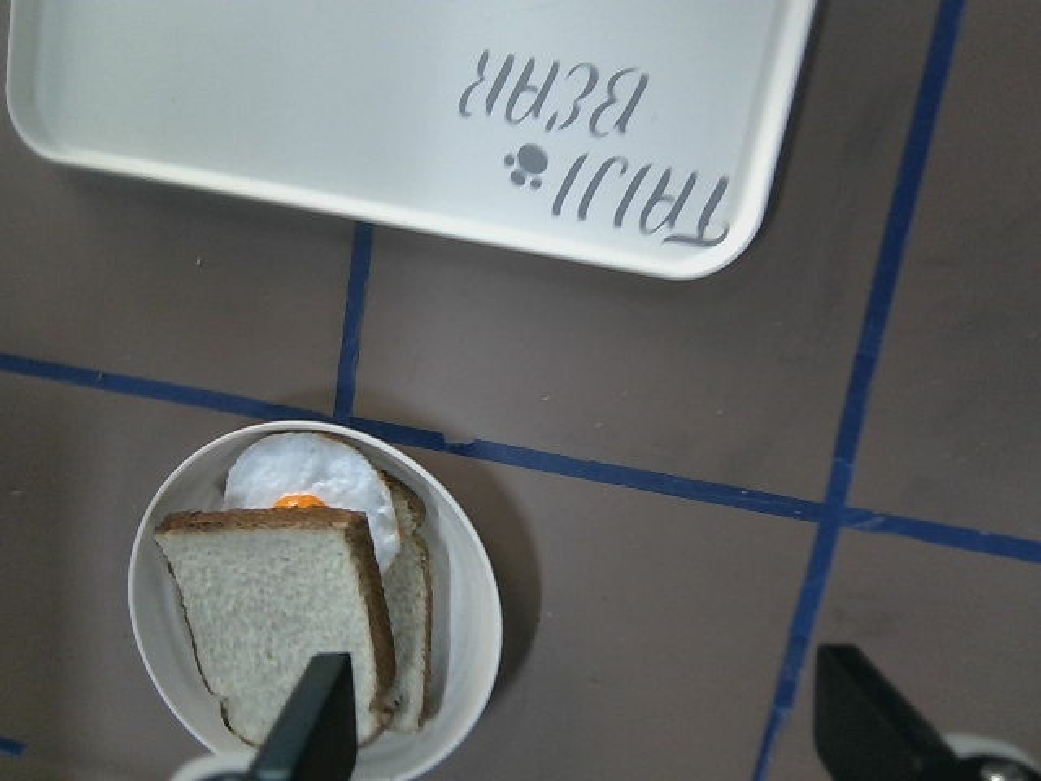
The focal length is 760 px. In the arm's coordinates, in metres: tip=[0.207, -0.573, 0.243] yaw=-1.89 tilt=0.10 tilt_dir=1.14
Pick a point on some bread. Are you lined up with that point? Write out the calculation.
Bread: pixel (280, 586)
Spot straight below the gripper: (592, 461)
Error right in the image ≈ -0.150 m
Error up in the image ≈ -0.055 m
Image right, in the arm's axes = (cos(yaw), sin(yaw)) = (cos(-1.89), sin(-1.89)) = (-0.314, -0.949)
Image up, in the arm's axes = (-sin(yaw), cos(yaw)) = (0.949, -0.314)
Move = error right × image right + error up × image up = -0.150 × (-0.314, -0.949) + (-0.055) × (0.949, -0.314) = (-0.005, 0.160) m
Goal = tip + move = (0.207, -0.573) + (-0.005, 0.160) = (0.202, -0.413) m
Length of the move = √((-0.005)² + 0.160²) = 0.160 m
Lined up (within 0.02 m)? 0.160 ≥ 0.02, so no
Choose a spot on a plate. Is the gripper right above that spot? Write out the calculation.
Plate: pixel (467, 614)
Spot straight below the gripper: (592, 461)
Error right in the image ≈ -0.065 m
Error up in the image ≈ -0.080 m
Image right, in the arm's axes = (cos(yaw), sin(yaw)) = (cos(-1.89), sin(-1.89)) = (-0.314, -0.949)
Image up, in the arm's axes = (-sin(yaw), cos(yaw)) = (0.949, -0.314)
Move = error right × image right + error up × image up = -0.065 × (-0.314, -0.949) + (-0.080) × (0.949, -0.314) = (-0.056, 0.087) m
Goal = tip + move = (0.207, -0.573) + (-0.056, 0.087) = (0.151, -0.486) m
Length of the move = √((-0.056)² + 0.087²) = 0.103 m
Lined up (within 0.02 m)? 0.103 ≥ 0.02, so no
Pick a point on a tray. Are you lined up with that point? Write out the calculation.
Tray: pixel (588, 130)
Spot straight below the gripper: (592, 461)
Error right in the image ≈ 0.000 m
Error up in the image ≈ 0.158 m
Image right, in the arm's axes = (cos(yaw), sin(yaw)) = (cos(-1.89), sin(-1.89)) = (-0.314, -0.949)
Image up, in the arm's axes = (-sin(yaw), cos(yaw)) = (0.949, -0.314)
Move = error right × image right + error up × image up = 0.000 × (-0.314, -0.949) + 0.158 × (0.949, -0.314) = (0.150, -0.050) m
Goal = tip + move = (0.207, -0.573) + (0.150, -0.050) = (0.357, -0.623) m
Length of the move = √(0.150² + (-0.050)²) = 0.158 m
Lined up (within 0.02 m)? 0.158 ≥ 0.02, so no
